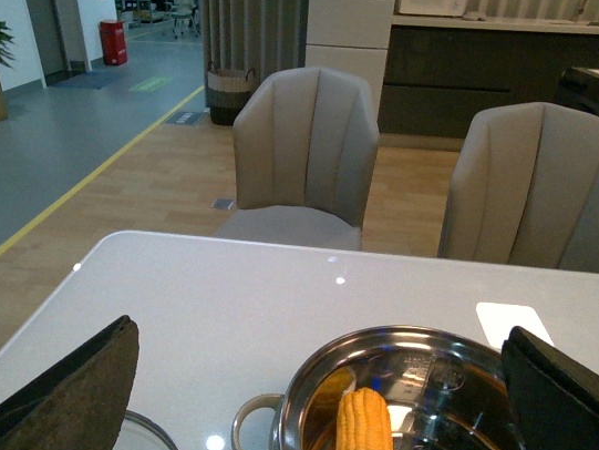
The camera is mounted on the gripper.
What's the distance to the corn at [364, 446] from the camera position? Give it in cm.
33.6 cm
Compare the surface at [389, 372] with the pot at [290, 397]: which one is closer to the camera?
the pot at [290, 397]
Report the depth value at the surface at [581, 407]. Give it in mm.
77 mm
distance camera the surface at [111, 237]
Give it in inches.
32.0 in
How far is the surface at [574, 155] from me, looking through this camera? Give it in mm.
1126 mm
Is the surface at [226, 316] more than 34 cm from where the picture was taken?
yes
